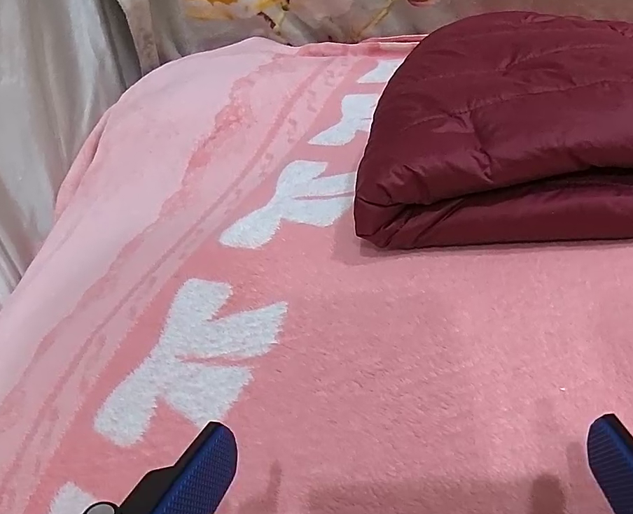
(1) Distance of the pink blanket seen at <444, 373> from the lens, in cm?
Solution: About 15.5 cm.
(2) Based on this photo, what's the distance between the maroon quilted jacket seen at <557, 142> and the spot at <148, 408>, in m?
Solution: I get 0.230 m.
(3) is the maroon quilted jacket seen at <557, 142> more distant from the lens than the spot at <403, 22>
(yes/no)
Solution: no
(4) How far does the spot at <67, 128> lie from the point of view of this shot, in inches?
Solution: Somewhere near 21.0 in.
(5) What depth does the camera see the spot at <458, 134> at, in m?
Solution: About 0.198 m from the camera.
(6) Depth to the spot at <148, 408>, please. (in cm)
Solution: 19.1 cm.
